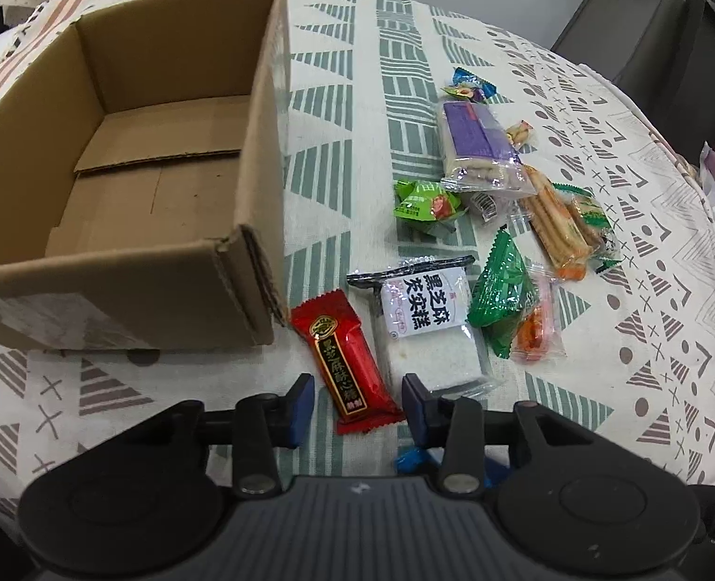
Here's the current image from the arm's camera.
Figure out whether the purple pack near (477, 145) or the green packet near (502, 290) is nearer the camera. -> The green packet is the nearer one.
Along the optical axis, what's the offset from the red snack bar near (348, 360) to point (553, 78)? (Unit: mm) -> by 232 millimetres
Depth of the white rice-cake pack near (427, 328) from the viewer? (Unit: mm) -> The white rice-cake pack near (427, 328) sits about 163 millimetres away.
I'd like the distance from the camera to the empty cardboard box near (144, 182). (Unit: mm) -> Roughly 182 millimetres from the viewpoint.
